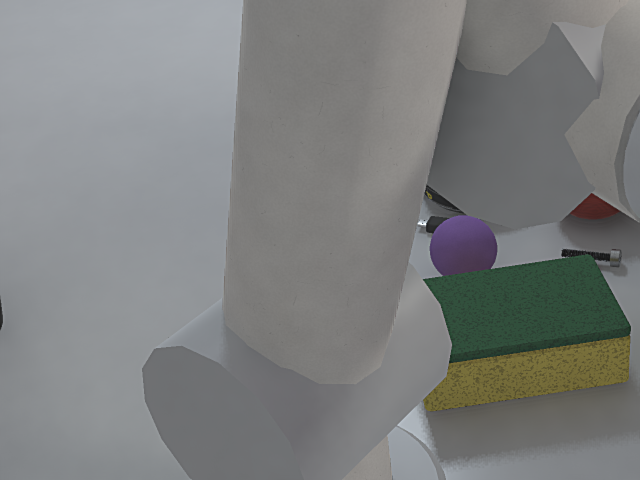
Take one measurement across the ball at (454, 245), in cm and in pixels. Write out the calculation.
Actual span ≈ 4.1 cm
Edge pixels: (430, 249), (495, 239)
Span in the image = √((495 − 430)² + (249 − 239)²) = 66 px
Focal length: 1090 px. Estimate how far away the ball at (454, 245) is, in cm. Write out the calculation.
Depth = focal length × actual span ÷ span in the image = 1090 × 4.1 ÷ 66 = 67.7 cm
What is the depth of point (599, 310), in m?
0.596
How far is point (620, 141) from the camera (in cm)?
33.8
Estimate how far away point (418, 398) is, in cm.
47.2
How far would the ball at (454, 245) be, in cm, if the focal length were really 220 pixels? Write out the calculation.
Depth = focal length × actual span ÷ span in the image = 220 × 4.1 ÷ 66 = 13.7 cm
